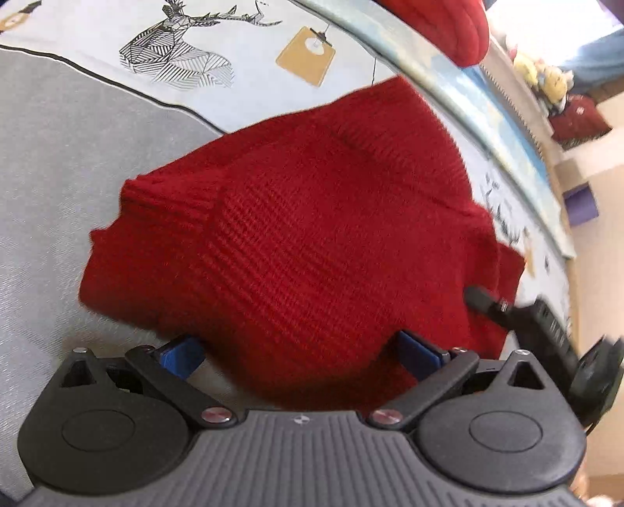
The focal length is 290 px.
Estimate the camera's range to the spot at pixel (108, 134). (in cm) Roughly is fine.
16 centimeters

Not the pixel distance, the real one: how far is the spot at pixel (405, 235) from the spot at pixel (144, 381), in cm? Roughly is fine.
15 centimeters

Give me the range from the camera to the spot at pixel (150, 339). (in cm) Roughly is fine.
15 centimeters

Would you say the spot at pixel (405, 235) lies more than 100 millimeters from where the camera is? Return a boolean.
true

